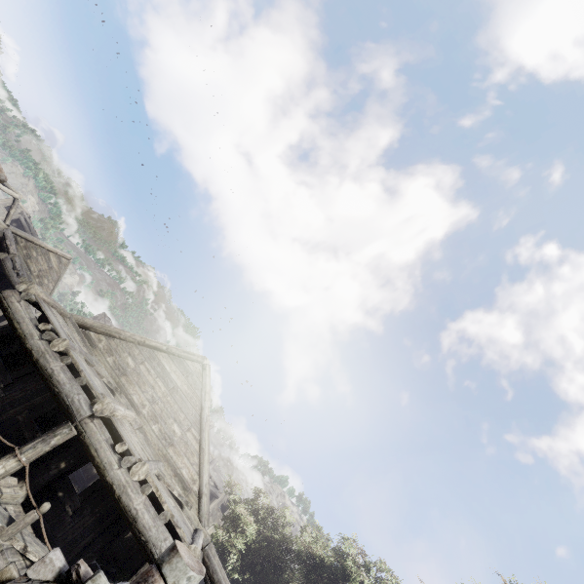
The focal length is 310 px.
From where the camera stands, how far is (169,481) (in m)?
9.58

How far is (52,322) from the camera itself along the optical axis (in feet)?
29.8

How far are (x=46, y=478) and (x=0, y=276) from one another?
21431 mm

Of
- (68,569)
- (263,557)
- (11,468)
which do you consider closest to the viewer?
(68,569)

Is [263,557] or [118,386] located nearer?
[118,386]

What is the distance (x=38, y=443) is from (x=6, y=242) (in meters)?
18.9

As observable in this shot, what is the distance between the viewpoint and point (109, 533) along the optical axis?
27.6ft

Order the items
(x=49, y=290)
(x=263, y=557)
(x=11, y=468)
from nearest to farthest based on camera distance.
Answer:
(x=11, y=468) → (x=263, y=557) → (x=49, y=290)

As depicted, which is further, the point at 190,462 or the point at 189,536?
the point at 190,462

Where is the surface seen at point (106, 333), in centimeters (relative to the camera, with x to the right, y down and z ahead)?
(-693, 159, 1169)

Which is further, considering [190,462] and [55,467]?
[190,462]

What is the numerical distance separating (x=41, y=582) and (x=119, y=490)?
2499mm

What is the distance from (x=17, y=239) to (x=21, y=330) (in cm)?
1867

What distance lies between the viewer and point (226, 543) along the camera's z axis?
17.1 m

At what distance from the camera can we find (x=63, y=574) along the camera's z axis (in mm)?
5056

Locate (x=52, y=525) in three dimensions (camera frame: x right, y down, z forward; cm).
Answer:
(-628, 611, 815)

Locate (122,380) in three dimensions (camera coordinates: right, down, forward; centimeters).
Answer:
(-597, 314, 1097)

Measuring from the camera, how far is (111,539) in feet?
27.7

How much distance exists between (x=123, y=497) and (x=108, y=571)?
7.56m

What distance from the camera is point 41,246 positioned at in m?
23.4

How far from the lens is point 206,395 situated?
11485 mm

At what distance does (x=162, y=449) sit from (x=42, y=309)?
564 cm

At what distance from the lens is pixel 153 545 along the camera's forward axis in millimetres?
7000
